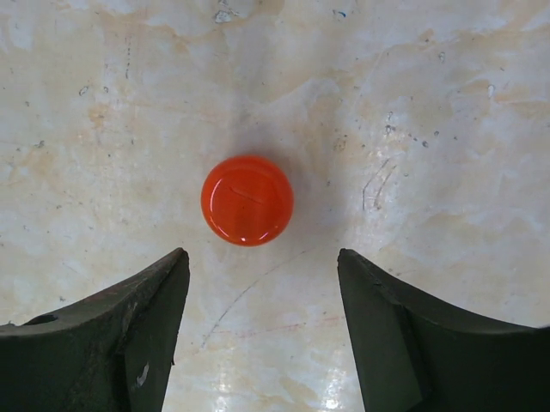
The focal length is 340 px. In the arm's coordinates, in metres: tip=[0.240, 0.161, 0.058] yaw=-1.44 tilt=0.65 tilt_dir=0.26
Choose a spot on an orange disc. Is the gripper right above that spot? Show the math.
Orange disc: pixel (247, 199)
Spot straight below the gripper: (272, 233)
Gap right in the image ≈ -0.013 m
Gap up in the image ≈ 0.018 m
Image right, in the arm's axes = (cos(yaw), sin(yaw)) = (cos(-1.44), sin(-1.44)) = (0.130, -0.991)
Image up, in the arm's axes = (-sin(yaw), cos(yaw)) = (0.991, 0.130)
Move = gap right × image right + gap up × image up = -0.013 × (0.130, -0.991) + 0.018 × (0.991, 0.130) = (0.016, 0.015) m
New position = tip + move = (0.240, 0.161) + (0.016, 0.015) = (0.256, 0.176) m
Length of the move = √(0.016² + 0.015²) = 0.022 m
Lined up (within 0.02 m)? 0.022 ≥ 0.02, so no
